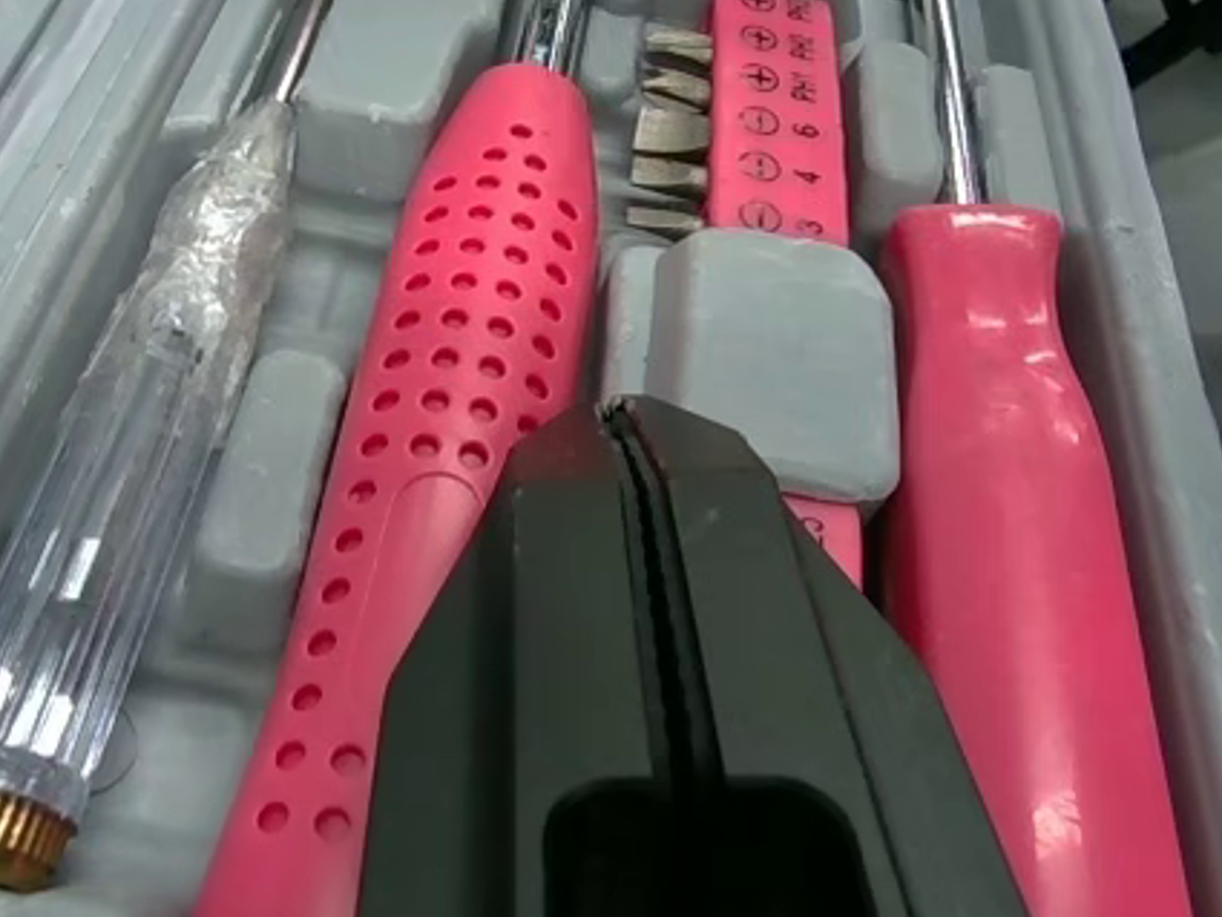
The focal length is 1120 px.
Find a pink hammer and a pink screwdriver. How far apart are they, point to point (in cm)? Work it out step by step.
Pink hammer: at (444, 426), depth ~ 10.0 cm
Pink screwdriver: at (1022, 515), depth ~ 10.1 cm
Difference in the image plane ~ 5.4 cm
Depth difference = 10.1 - 10.0 = 0.1 cm
Straight-line distance = sqrt(difference in the image plane**2 + depth difference**2) = sqrt(5.4**2 + 0.1**2) = 5.4 cm
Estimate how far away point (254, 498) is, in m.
0.096
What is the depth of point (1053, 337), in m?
0.117
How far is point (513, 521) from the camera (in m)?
0.078
